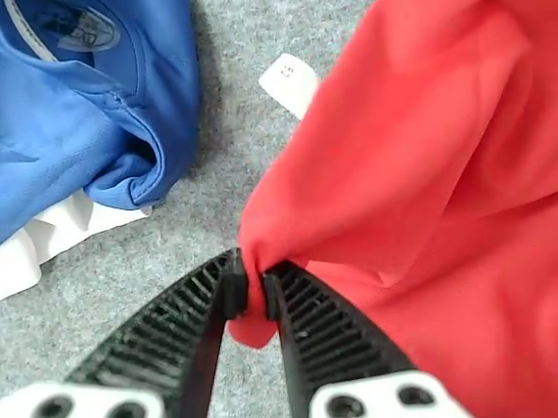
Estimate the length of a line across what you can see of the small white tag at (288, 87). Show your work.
Physical size ≈ 2.2 cm
Edge pixels: (278, 101), (307, 65)
Size in pixels = √((307 - 278)² + (101 - 65)²) = 46 px
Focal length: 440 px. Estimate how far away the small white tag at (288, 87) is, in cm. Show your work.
Distance from the camera = focal length · physical size / size in pixels = 440 · 2.2 / 46 = 21.0 cm
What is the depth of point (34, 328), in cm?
23.9
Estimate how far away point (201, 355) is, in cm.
9.1
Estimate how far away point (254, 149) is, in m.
0.216
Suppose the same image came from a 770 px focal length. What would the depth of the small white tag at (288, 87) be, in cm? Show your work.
Distance from the camera = focal length · physical size / size in pixels = 770 · 2.2 / 46 = 36.8 cm
